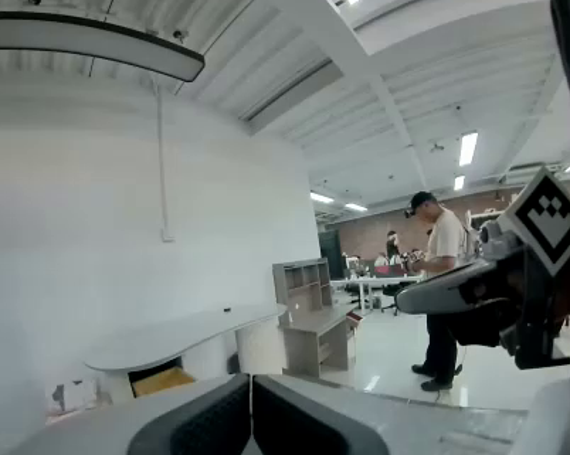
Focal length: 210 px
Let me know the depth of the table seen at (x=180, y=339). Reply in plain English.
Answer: Close to 0.79 meters.
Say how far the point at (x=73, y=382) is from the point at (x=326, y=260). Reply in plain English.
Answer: The distance is about 2.69 meters.
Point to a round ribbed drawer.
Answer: I don't see any round ribbed drawer in this image.
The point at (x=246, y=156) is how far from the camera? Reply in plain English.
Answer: 2.17 meters, roughly.
